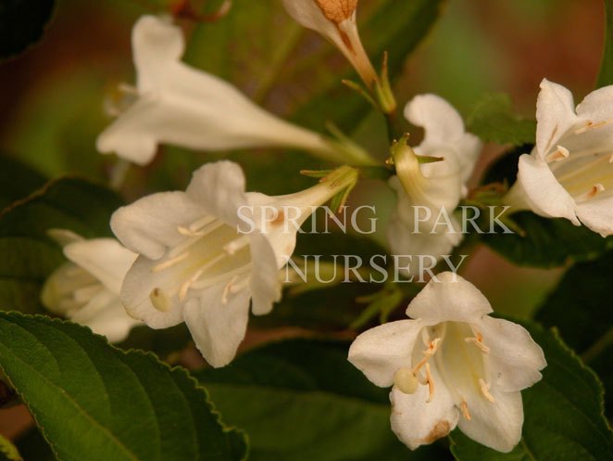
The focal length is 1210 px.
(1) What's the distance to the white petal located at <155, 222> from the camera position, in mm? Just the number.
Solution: 137
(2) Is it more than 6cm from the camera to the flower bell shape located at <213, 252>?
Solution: Yes.
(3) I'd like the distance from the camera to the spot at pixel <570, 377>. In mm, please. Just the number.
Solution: 143
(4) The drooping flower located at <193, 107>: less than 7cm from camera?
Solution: No.
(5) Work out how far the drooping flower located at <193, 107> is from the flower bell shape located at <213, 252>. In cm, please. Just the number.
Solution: 2.7
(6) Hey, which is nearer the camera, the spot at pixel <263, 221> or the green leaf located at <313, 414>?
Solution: spot at pixel <263, 221>
